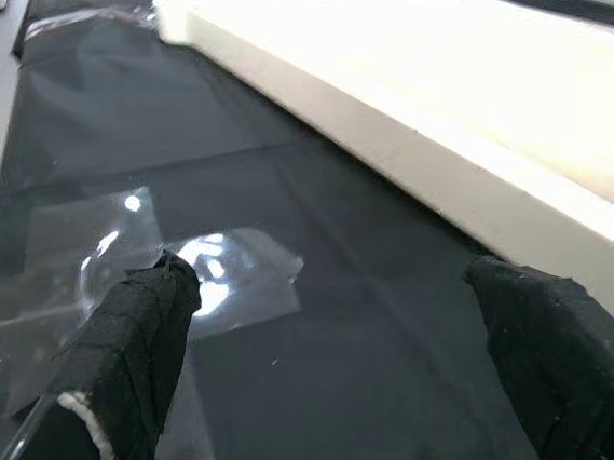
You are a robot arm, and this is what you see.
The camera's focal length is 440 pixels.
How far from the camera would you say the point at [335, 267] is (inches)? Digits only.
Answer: 8.3
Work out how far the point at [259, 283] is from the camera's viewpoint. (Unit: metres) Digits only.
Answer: 0.201
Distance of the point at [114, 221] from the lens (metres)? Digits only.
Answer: 0.229
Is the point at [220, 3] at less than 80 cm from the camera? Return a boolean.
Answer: true
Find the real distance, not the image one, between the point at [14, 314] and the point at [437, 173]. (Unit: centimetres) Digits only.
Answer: 20.4
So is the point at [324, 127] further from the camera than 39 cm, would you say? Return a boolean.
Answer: false
